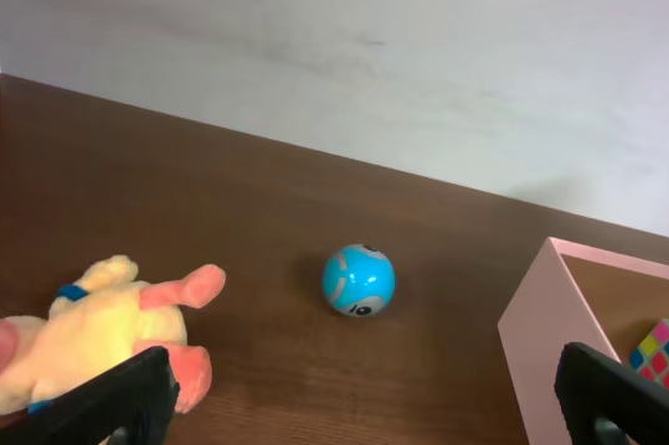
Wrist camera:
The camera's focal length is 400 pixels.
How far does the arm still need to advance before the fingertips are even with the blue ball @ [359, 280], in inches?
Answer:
7 inches.
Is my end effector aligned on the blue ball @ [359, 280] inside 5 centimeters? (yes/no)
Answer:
No.
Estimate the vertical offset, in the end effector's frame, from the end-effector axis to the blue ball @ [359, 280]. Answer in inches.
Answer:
Down: 4 inches.
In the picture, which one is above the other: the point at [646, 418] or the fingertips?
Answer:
The fingertips.
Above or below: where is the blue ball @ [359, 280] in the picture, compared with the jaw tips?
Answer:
Above.
